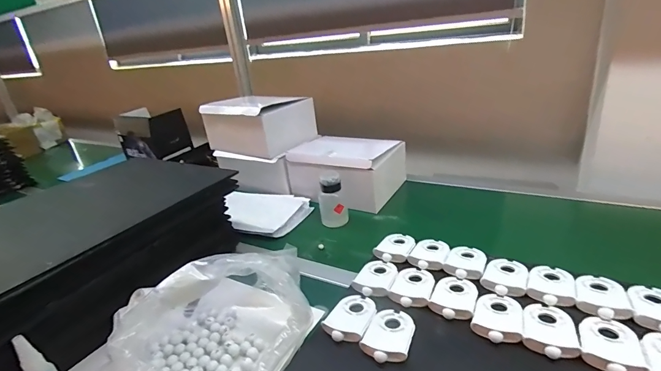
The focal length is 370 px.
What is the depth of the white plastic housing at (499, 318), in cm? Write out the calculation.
Endpoints: (470, 322), (523, 321)
True size ≈ 7.0 cm
Apparent size = √((523 - 470)² + (322 - 321)²) = 53 px
Depth = focal length × true size / apparent size = 370 × 7.0 / 53 = 48.9 cm
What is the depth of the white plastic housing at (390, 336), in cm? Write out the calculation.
Endpoints: (359, 341), (411, 341)
True size ≈ 6.9 cm
Apparent size = 411 - 359 = 52 px
Depth = focal length × true size / apparent size = 370 × 6.9 / 52 = 49.1 cm
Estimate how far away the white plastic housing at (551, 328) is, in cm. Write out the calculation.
Endpoints: (522, 339), (578, 339)
True size ≈ 7.1 cm
Apparent size = 578 - 522 = 56 px
Depth = focal length × true size / apparent size = 370 × 7.1 / 56 = 46.9 cm
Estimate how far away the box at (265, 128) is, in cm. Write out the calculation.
Endpoints: (204, 127), (317, 127)
True size ≈ 32.5 cm
Apparent size = 317 - 204 = 113 px
Depth = focal length × true size / apparent size = 370 × 32.5 / 113 = 106.4 cm
